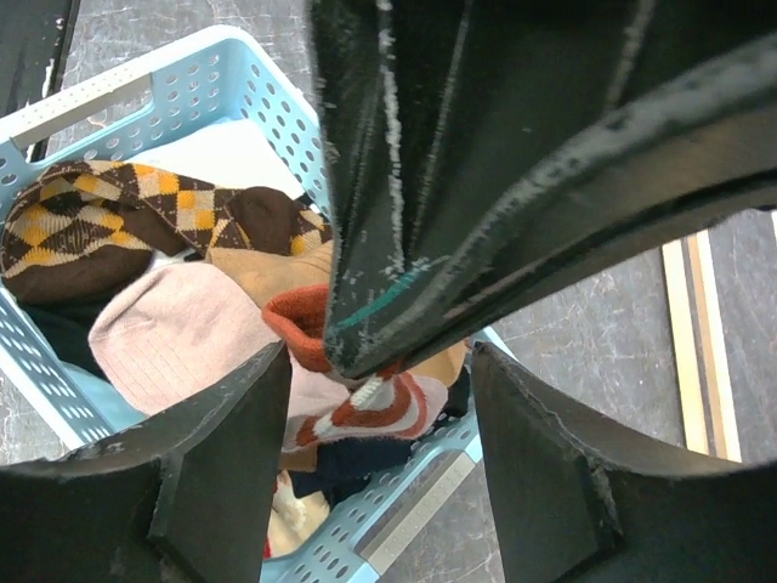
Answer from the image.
Q: Which is nearer the gripper: the brown-and-yellow argyle sock located at <106, 219>, or the red-and-white striped sock located at <383, 407>?
A: red-and-white striped sock
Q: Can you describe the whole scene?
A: A light blue basket with round holes sits on a grey, scuffed surface and holds a jumble of colourful socks. Dark gripper parts reach in from the top and bottom of the view, close to a striped sock. Pale strips lie on the surface off to the right.
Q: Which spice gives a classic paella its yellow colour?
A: Saffron
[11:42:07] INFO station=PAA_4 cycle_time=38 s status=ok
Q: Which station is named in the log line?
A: The station named in the log line is PAA_4.
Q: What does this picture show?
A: A dark gripper is above a light blue plastic basket filled with assorted socks.
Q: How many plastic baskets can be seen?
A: One
Q: Quick check: fingertips to the pale pinkish sock located at <179, 340>, along the approach axis, how far in inches? Number only.
A: 2.9
